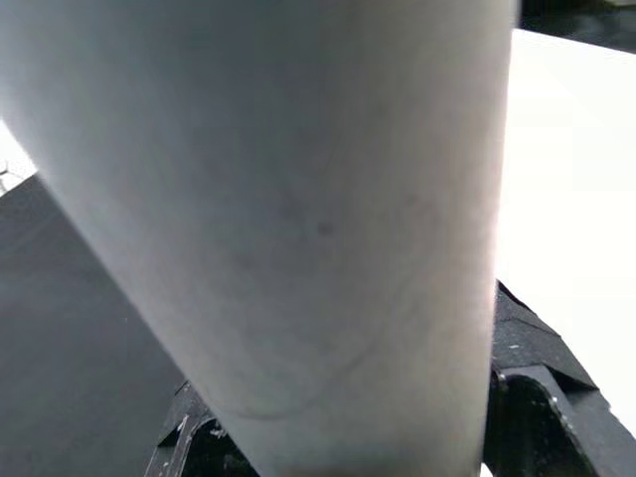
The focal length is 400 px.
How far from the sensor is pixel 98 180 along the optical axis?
0.039m

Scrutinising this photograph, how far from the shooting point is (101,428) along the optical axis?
0.190 metres

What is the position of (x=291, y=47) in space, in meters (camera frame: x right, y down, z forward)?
(-0.002, -0.015, 0.033)

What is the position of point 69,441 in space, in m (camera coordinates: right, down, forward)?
(-0.117, 0.097, 0.188)

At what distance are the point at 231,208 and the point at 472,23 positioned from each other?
0.092 feet

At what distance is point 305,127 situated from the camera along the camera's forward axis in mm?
36

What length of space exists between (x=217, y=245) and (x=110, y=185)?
0.039 feet

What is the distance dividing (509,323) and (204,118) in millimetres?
59

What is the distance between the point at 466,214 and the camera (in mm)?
44

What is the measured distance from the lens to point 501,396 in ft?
0.202

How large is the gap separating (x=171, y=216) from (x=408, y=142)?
24mm

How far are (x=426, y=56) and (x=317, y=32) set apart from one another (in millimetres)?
10

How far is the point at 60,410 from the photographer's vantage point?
7.92 inches

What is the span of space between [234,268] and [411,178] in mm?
20

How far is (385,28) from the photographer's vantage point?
0.112ft

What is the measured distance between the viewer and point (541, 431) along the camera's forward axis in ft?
0.194

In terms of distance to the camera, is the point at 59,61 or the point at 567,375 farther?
the point at 567,375

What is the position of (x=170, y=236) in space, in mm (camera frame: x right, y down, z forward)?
(-15, 0, 41)

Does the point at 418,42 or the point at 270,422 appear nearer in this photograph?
the point at 418,42

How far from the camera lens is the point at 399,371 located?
5.0 centimetres
